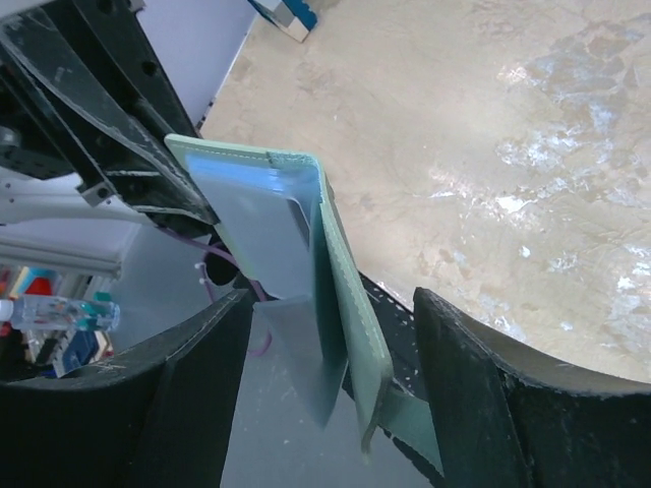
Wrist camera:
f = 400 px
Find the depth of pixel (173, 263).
26.3 inches.
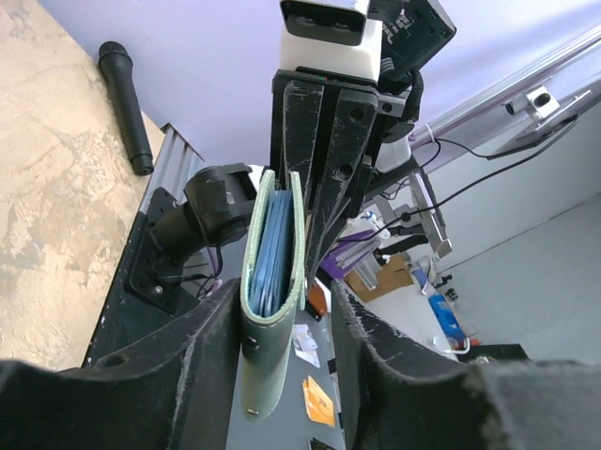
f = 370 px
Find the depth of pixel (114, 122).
21.1 inches.
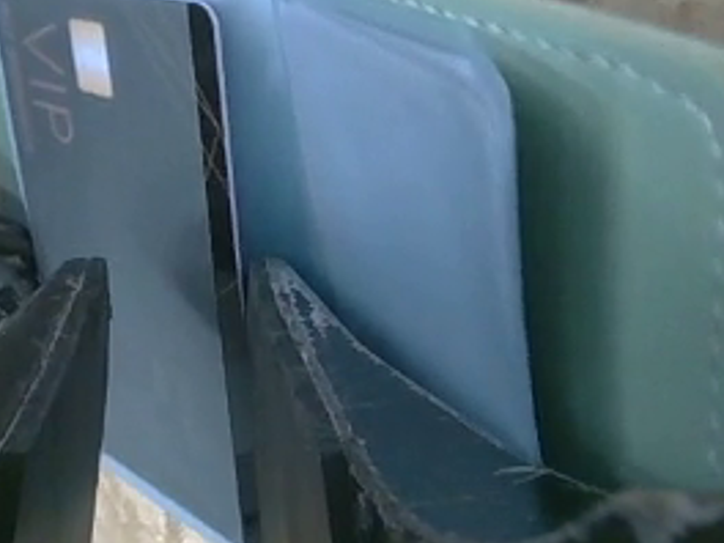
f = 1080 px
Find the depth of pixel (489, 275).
4.6 inches.
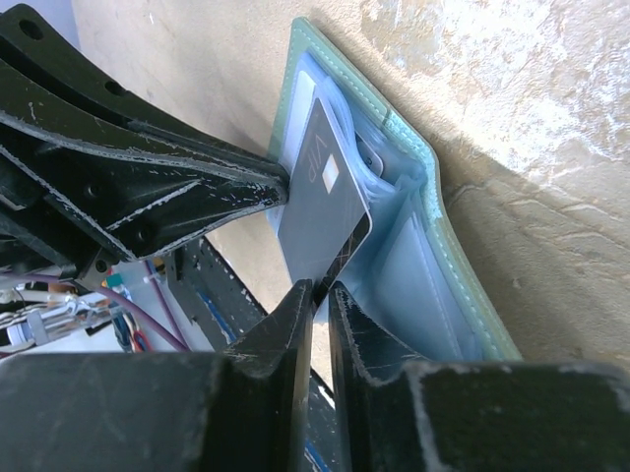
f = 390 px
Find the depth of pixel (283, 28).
6.4 inches.
